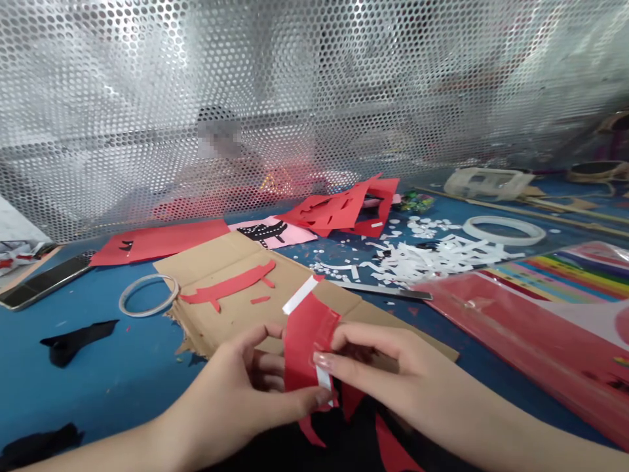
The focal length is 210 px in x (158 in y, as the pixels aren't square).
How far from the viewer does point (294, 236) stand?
0.421m

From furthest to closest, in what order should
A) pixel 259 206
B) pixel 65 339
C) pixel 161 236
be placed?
pixel 259 206
pixel 161 236
pixel 65 339

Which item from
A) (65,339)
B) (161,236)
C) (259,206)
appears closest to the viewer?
(65,339)

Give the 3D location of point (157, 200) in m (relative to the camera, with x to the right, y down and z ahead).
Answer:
(-0.391, -0.121, 0.440)

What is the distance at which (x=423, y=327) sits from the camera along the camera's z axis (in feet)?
0.882

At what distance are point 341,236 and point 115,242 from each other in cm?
49.3

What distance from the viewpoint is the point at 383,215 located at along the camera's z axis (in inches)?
17.31

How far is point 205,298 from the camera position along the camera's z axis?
25.9 cm

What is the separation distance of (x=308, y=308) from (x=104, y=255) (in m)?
0.436

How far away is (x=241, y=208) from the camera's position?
20.60 inches

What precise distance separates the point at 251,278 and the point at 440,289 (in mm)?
240

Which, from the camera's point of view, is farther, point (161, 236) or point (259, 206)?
point (259, 206)

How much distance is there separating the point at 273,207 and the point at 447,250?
0.363 metres

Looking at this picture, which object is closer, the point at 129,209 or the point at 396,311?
the point at 396,311

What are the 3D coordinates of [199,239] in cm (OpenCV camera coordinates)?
(-23.5, 1.2, 39.0)

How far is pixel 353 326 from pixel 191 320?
0.633 feet

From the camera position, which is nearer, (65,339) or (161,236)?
(65,339)

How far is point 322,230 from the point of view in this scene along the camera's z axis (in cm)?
41.9

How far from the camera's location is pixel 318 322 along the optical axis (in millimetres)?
166

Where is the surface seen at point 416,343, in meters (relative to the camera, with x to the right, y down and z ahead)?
(0.061, 0.090, 0.157)

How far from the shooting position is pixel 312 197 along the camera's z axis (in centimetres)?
54.4

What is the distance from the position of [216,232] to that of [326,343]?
361 mm

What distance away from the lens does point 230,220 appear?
489 mm
